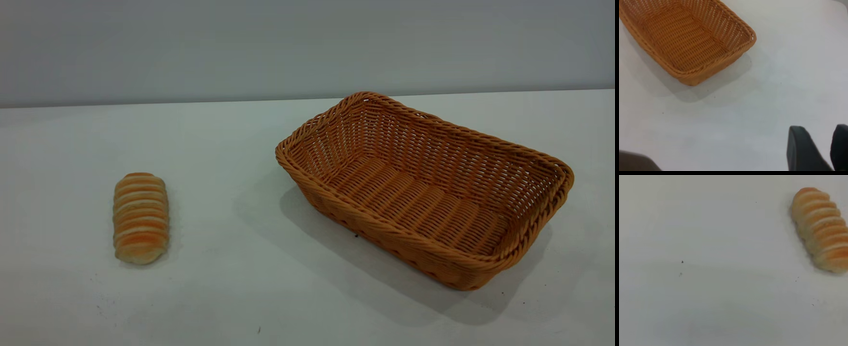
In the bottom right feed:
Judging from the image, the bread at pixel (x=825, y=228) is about 145 millimetres long.
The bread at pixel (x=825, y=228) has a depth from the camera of 489 millimetres.
